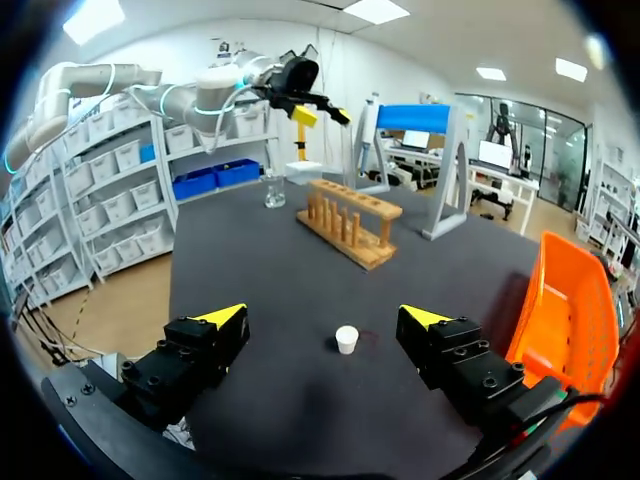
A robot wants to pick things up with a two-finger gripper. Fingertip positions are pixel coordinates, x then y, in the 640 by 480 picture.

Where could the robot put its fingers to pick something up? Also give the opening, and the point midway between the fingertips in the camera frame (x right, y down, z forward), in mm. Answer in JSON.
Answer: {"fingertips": [[325, 344], [367, 345]], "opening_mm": 43, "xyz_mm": [22, 113, 193]}

